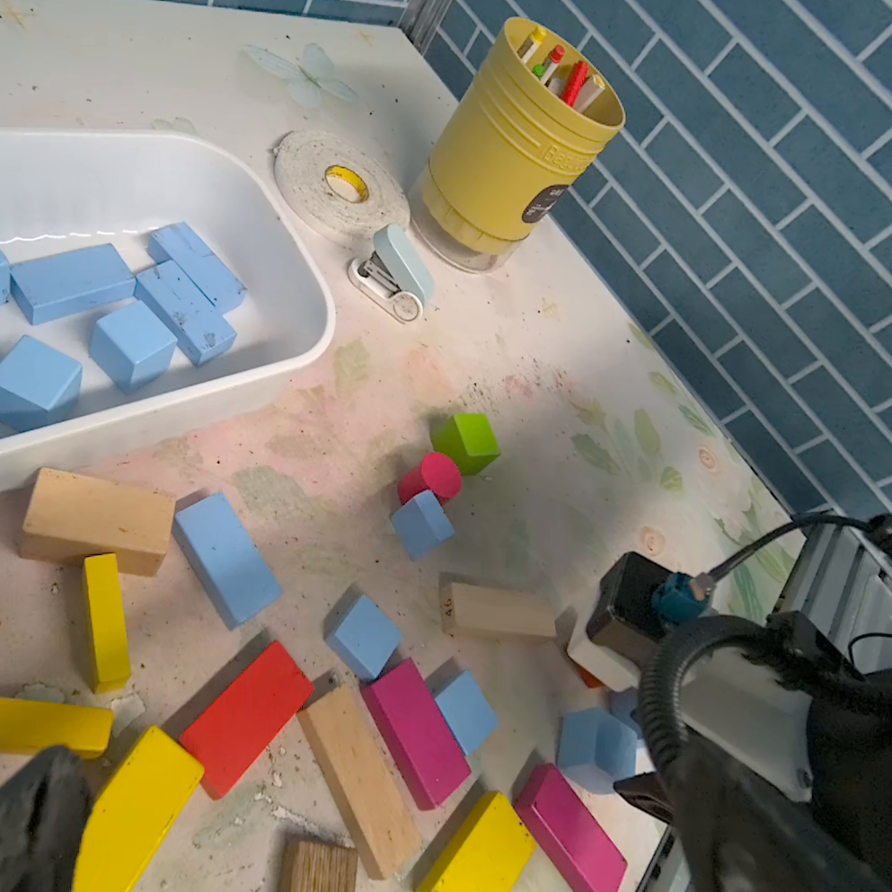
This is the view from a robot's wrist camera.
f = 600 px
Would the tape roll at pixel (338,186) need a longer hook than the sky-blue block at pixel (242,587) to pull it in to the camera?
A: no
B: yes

B

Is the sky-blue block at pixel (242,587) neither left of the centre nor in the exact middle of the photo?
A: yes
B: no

B

